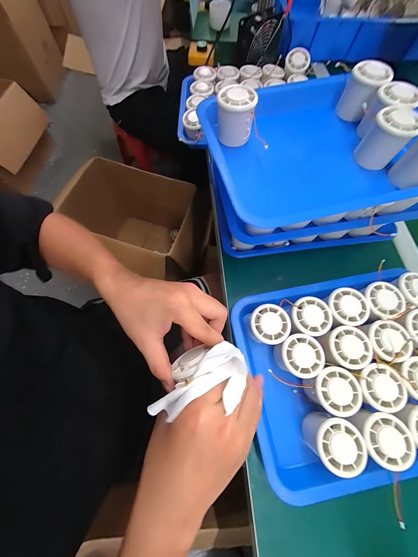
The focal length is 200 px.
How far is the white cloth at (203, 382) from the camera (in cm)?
18.4
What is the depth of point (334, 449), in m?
0.240
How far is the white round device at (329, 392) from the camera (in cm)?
28.4
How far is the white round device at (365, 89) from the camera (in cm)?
33.3
